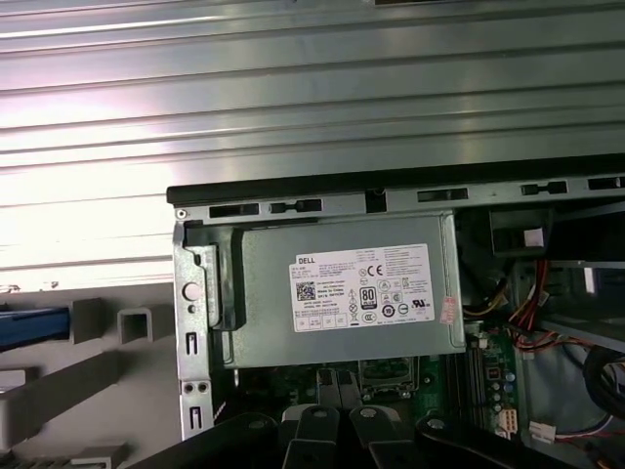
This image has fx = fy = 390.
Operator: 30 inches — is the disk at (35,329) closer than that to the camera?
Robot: yes
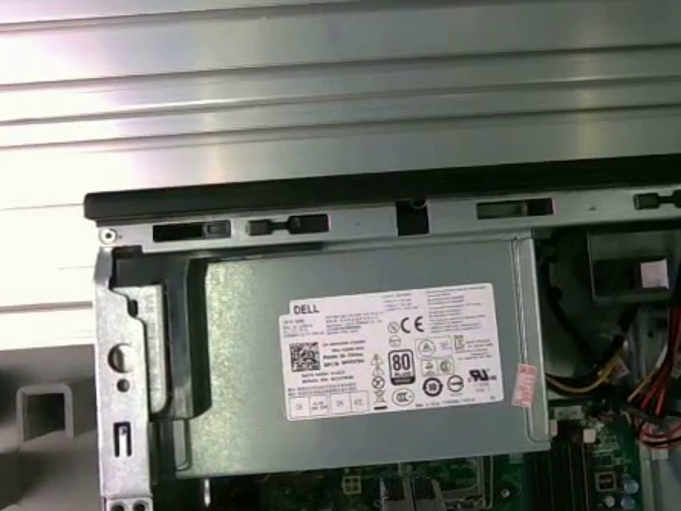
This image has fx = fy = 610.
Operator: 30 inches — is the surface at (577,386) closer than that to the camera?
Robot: yes
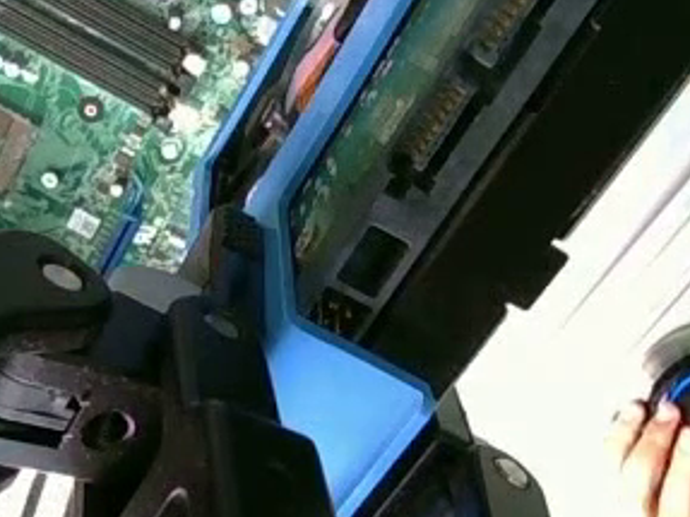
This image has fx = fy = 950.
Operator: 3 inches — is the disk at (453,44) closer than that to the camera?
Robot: no
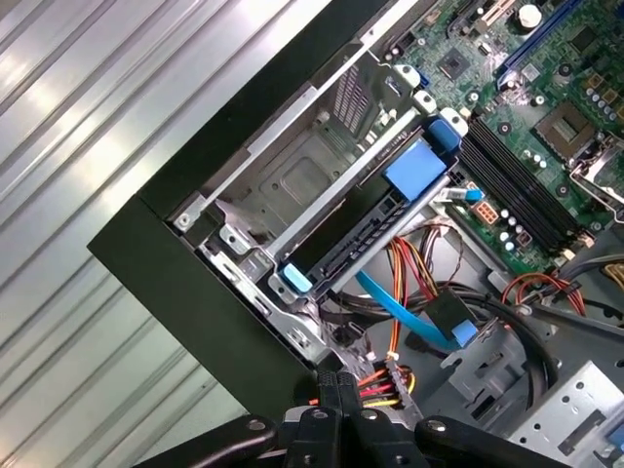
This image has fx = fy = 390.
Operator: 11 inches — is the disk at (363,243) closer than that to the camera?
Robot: yes
